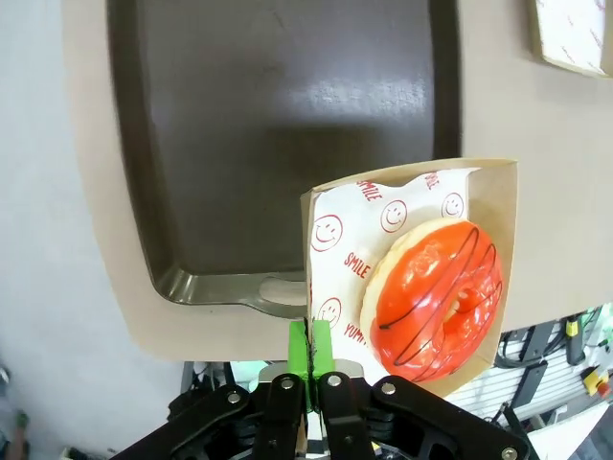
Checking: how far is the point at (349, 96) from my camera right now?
27.2 centimetres.

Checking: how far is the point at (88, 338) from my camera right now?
143.7 centimetres.

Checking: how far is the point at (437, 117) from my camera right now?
27.8 centimetres.

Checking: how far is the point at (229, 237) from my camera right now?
32.1 centimetres.

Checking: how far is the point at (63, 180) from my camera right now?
111.7 centimetres.

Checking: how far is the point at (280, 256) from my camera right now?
33.0 centimetres.

